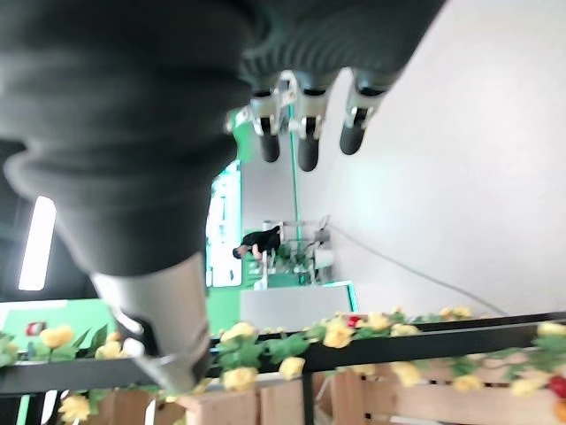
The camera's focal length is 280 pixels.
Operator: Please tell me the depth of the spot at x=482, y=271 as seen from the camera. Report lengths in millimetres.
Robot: 1089 millimetres
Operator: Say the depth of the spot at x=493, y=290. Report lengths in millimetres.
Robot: 1031 millimetres
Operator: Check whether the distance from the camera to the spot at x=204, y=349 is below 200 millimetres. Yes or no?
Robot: yes
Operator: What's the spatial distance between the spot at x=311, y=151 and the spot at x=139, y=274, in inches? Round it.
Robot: 6 inches
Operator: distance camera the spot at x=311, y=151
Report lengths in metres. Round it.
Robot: 0.19 metres
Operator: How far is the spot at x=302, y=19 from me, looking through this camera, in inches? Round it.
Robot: 3 inches
